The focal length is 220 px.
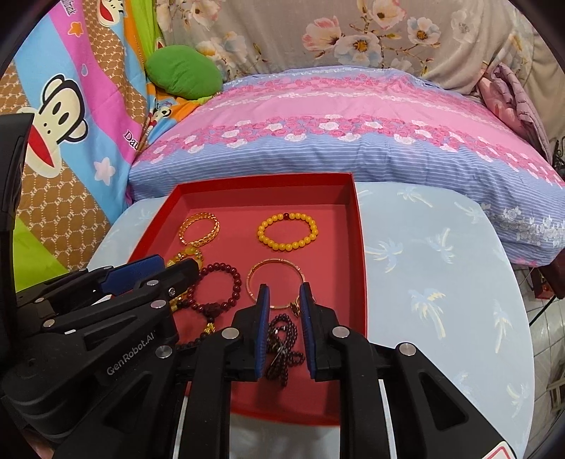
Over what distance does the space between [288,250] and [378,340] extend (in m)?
0.132

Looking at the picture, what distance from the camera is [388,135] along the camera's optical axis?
32.5 cm

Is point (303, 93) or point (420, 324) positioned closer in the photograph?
point (420, 324)

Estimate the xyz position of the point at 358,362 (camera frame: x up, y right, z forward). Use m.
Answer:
(-0.041, 0.024, 0.060)

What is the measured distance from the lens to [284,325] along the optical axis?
0.603ft

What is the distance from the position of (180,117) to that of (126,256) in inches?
20.51

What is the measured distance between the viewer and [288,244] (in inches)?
9.38

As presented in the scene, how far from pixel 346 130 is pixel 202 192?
27.0 centimetres

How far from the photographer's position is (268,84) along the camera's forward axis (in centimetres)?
69.3

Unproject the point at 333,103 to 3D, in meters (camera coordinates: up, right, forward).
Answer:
(0.333, 0.123, 0.463)

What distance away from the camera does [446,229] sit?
22.0cm

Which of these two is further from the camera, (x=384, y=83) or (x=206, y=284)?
(x=384, y=83)

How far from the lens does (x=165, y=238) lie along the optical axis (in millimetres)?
265

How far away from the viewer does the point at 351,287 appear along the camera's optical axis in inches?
7.74

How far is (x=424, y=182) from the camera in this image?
30.0 centimetres

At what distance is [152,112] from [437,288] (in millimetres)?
798

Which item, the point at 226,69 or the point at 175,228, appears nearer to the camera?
the point at 175,228
